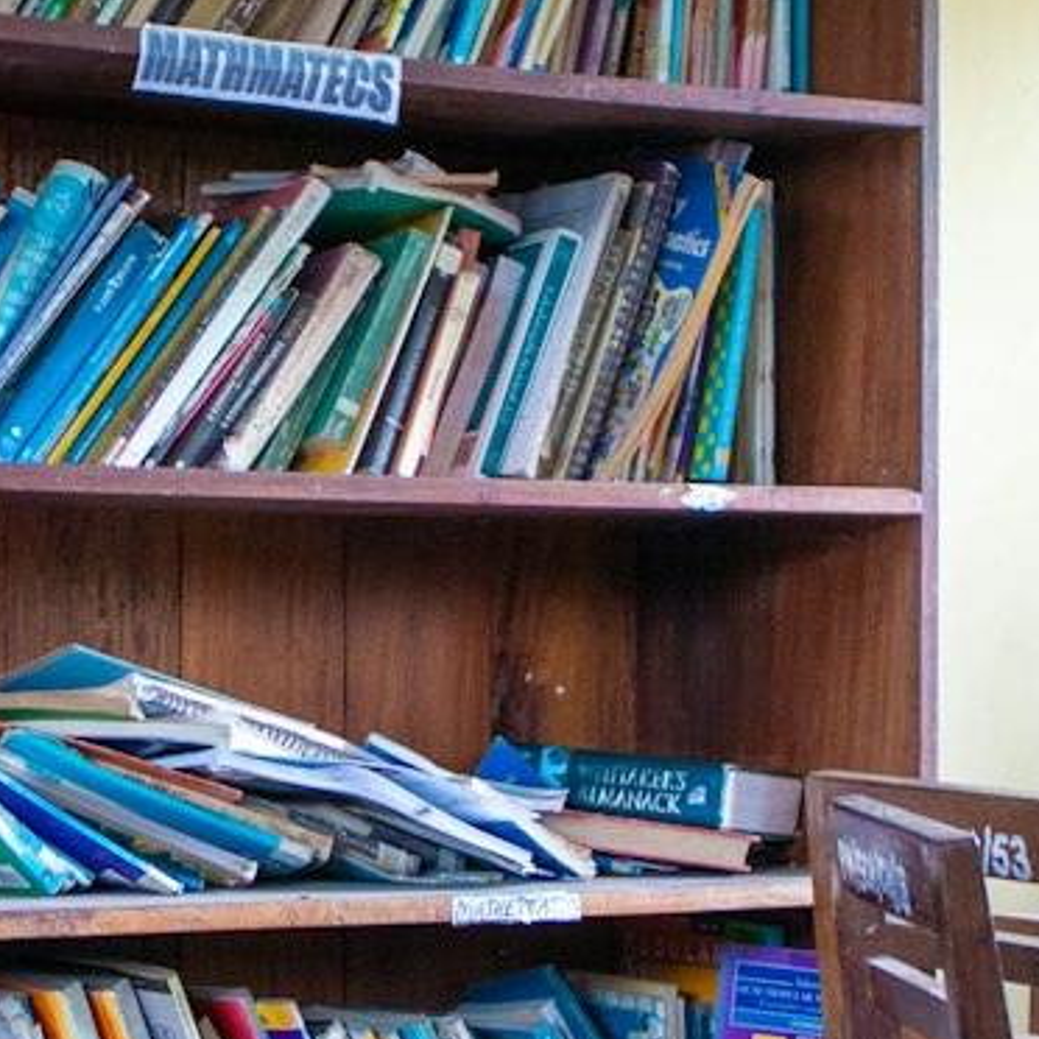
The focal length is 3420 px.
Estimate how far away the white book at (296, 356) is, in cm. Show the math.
Opposite edges: (362, 245), (228, 472)
Actual span ≈ 21.7 cm
Apparent span = √((362 − 228)² + (472 − 245)²) = 264 px
Depth = focal length × actual span ÷ apparent span = 3420 × 21.7 ÷ 264 = 281.1 cm
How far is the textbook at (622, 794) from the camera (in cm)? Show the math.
Opposite edges: (481, 764), (801, 806)
Actual span ≈ 28.2 cm
Apparent span = √((801 − 481)² + (806 − 764)²) = 323 px
Depth = focal length × actual span ÷ apparent span = 3420 × 28.2 ÷ 323 = 298.6 cm
